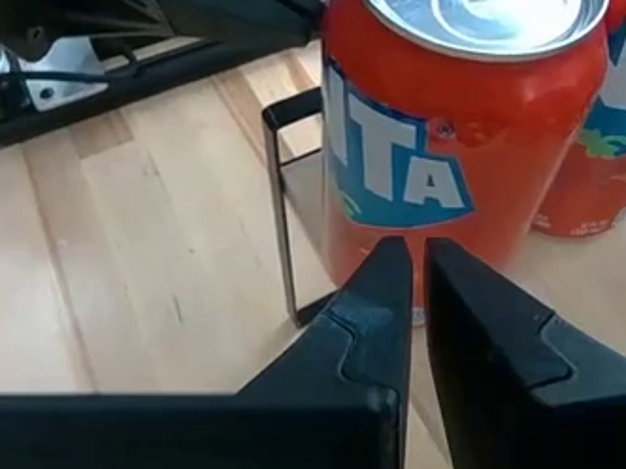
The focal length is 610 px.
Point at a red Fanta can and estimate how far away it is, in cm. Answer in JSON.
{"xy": [462, 21], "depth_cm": 11.9}
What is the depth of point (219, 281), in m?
0.371
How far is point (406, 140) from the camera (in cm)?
12.8
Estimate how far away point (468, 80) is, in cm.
11.7
